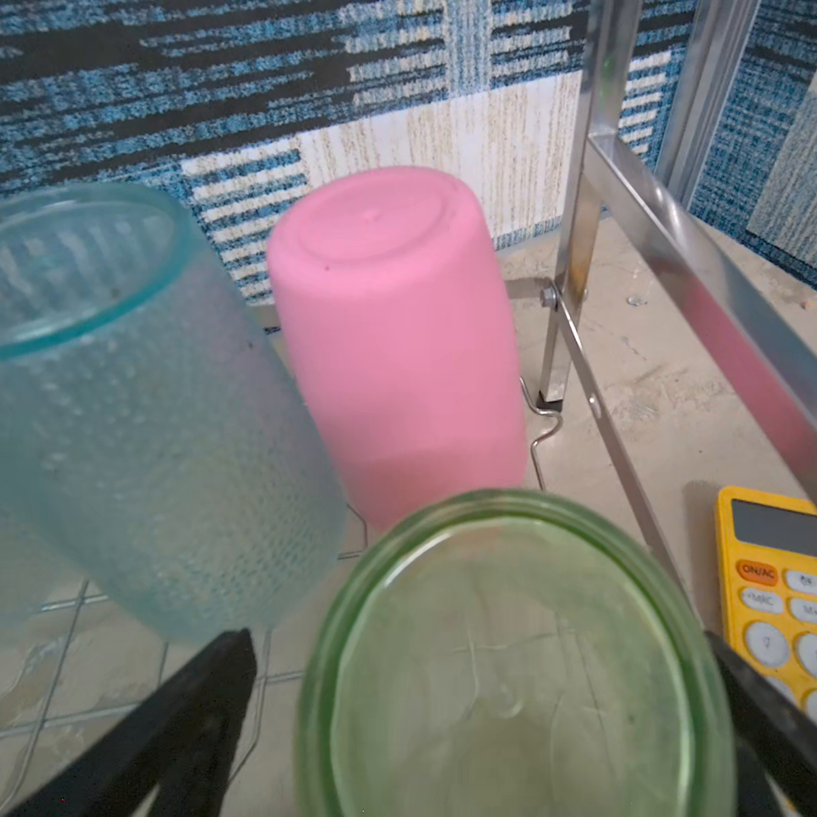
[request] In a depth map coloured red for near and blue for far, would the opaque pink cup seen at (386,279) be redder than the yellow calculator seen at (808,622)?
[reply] yes
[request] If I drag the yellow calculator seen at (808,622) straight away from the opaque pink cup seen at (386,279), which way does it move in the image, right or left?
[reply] right
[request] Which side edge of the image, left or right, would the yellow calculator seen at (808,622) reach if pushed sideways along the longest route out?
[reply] left
